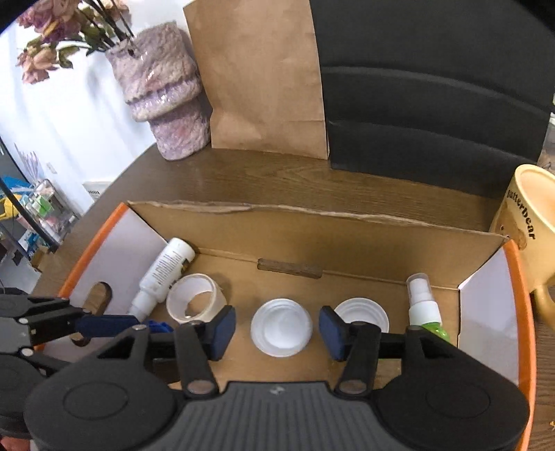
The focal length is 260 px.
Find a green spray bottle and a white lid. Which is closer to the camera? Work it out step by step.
Green spray bottle: pixel (425, 311), depth ≈ 14.9 cm
White lid: pixel (281, 327), depth ≈ 17.5 cm
Depths: 14.9 < 17.5
Closer to the camera: green spray bottle
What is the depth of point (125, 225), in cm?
22.4
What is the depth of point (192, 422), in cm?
4.3
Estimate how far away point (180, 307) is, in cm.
20.0
